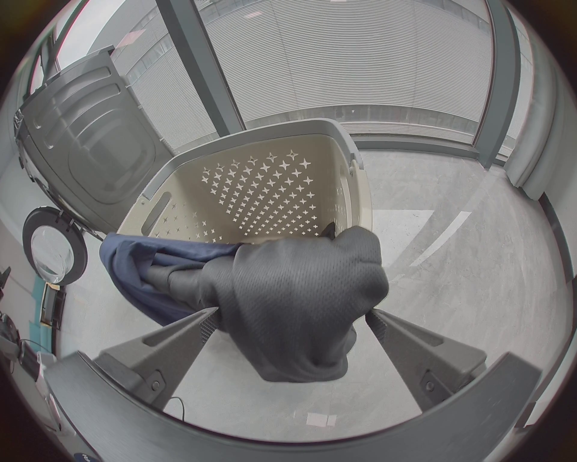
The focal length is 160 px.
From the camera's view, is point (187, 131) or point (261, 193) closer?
point (261, 193)

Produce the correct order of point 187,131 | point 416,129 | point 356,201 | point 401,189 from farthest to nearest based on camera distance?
point 187,131
point 416,129
point 401,189
point 356,201

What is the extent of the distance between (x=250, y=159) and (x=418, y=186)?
25.74 inches

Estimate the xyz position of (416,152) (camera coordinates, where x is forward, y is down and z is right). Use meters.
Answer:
(0.625, -0.410, 0.672)

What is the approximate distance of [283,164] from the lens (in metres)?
0.280

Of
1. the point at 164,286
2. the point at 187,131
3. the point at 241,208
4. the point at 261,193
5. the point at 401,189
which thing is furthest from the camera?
the point at 187,131

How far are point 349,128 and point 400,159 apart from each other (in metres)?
0.312

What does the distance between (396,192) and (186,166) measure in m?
0.686

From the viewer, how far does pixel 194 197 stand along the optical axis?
35.6 cm

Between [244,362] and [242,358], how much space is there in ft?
0.045

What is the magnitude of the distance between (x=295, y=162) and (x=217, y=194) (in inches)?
8.80

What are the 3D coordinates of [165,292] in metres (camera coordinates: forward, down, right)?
(0.150, 0.074, -0.149)

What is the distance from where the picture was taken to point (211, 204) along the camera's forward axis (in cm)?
39.6

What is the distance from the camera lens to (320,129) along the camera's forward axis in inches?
8.14

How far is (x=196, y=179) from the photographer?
33.2cm

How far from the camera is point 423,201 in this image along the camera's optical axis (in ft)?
1.551

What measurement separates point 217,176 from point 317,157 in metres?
0.225

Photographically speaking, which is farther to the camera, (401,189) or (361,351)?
(401,189)

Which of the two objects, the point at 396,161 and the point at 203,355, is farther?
the point at 396,161

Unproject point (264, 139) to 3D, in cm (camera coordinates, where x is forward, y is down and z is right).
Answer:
(24.3, -15.7, -4.2)

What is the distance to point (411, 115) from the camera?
563 millimetres

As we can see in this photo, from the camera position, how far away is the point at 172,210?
30.9cm

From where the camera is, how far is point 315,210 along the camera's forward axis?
1.219 feet
